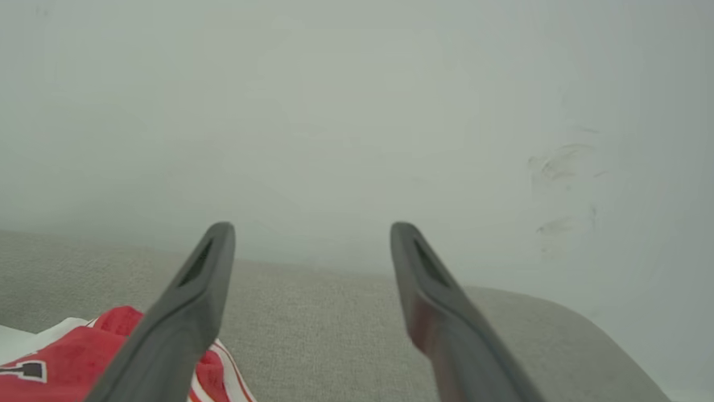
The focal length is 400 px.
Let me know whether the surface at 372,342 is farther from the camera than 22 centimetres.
Yes.
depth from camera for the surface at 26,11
48.6 centimetres.
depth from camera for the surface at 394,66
52.8 centimetres.
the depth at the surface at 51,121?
53.7 centimetres.
